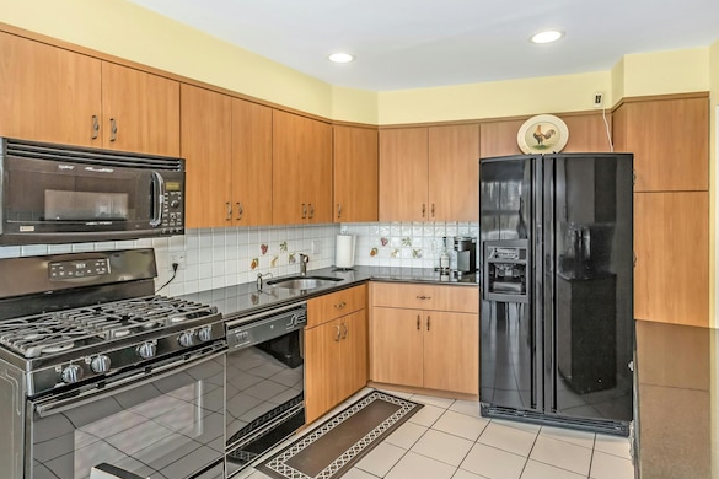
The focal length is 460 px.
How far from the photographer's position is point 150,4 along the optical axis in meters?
2.30

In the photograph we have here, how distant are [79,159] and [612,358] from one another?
3174 millimetres

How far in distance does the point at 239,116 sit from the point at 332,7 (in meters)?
0.88

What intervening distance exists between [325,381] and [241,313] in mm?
996

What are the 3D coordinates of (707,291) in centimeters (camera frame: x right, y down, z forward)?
(220, 33, 294)

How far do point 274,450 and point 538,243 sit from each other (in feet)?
6.85

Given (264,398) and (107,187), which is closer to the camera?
(107,187)

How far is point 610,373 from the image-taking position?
2.97 metres

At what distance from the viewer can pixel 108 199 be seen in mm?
2040

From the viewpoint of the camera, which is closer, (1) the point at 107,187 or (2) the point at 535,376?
(1) the point at 107,187

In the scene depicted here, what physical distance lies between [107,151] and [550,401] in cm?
295

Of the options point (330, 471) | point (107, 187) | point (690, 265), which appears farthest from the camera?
point (690, 265)

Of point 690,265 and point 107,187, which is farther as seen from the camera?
point 690,265

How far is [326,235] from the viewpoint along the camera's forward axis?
162 inches

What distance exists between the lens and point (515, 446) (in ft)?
9.24

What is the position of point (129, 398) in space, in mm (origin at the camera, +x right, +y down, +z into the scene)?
(-885, 613, 1779)

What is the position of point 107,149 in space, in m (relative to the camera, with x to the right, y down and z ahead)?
(-1.14, -0.41, 2.09)

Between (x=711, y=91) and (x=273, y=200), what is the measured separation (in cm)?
288

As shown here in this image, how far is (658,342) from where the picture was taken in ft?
7.18

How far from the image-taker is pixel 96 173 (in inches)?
78.1

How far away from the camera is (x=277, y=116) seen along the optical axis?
315cm

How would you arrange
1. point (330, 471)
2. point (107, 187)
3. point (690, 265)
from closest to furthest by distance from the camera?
point (107, 187), point (330, 471), point (690, 265)

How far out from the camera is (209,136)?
2.63m
